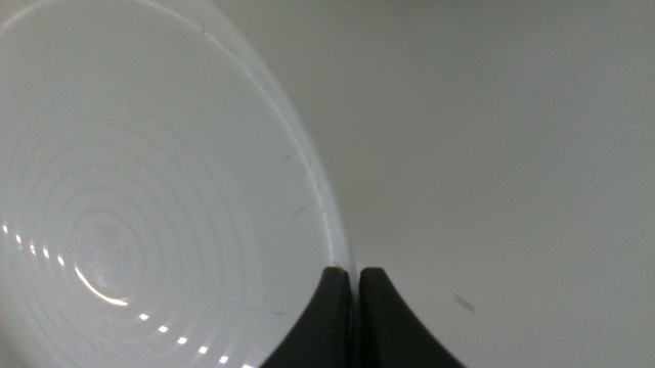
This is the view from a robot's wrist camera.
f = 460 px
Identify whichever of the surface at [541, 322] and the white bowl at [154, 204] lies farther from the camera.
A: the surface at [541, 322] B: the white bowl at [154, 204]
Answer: A
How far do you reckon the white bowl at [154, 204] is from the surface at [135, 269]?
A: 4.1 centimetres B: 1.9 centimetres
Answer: B
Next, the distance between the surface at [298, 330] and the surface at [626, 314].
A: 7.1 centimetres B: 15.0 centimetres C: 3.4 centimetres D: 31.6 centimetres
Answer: B
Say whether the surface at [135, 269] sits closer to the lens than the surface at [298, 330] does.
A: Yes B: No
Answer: B
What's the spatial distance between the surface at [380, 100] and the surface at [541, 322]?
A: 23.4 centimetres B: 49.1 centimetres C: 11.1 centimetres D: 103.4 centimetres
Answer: C
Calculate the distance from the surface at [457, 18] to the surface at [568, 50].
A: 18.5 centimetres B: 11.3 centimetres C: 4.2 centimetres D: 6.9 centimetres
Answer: C
